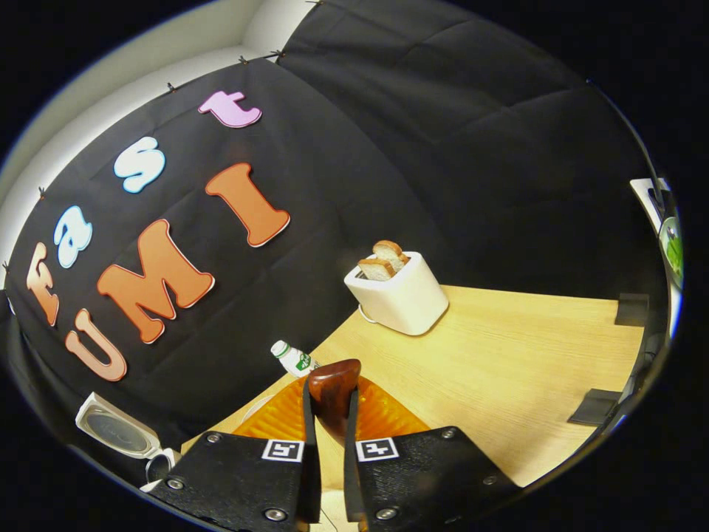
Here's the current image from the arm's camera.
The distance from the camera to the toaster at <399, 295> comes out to 393 mm.
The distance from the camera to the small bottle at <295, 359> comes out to 396 mm.
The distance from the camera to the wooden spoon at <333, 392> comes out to 97 mm.
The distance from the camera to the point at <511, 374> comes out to 248 mm.
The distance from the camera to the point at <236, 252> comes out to 634 mm.
